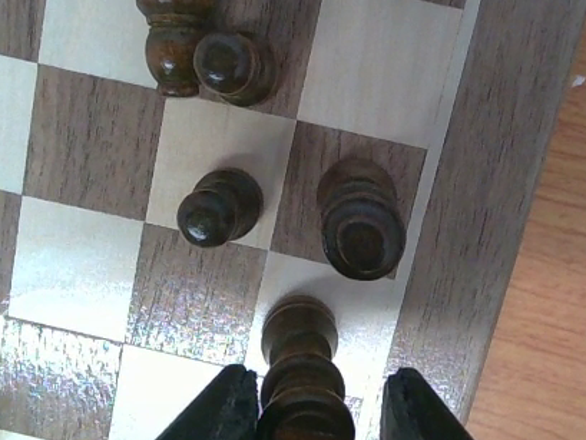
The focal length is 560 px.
I'd like to know the distance between the spot at 420,126 and the board at 526,73. Report lengths in inches. Format: JSON
=> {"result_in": 1.0}
I'd like to know the distance between the spot at 3,13 and the spot at 456,369. Report lengths in inches. Format: JSON
=> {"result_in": 5.2}
I'd like to know the distance between the spot at 212,199 and the spot at 568,197. Report lengths in inches. Format: JSON
=> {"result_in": 3.8}
I'd like to know the distance between the spot at 99,72 and the spot at 522,76. Report lengths in inches. Format: JSON
=> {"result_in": 3.7}
Would you say the board at 526,73 is behind the spot at 568,197, depth-wise, from the camera's view? Format: JSON
=> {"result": false}
Let me know the depth of the spot at 420,126. Report lengths in inches. Format: JSON
=> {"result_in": 4.8}
